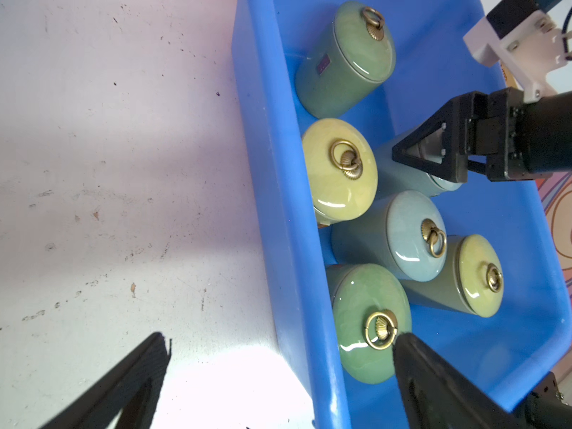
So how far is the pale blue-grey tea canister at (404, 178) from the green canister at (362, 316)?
roughly 161 millimetres
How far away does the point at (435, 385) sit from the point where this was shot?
roughly 74 millimetres
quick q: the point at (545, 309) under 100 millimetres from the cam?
no
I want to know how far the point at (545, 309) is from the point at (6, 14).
roughly 539 millimetres
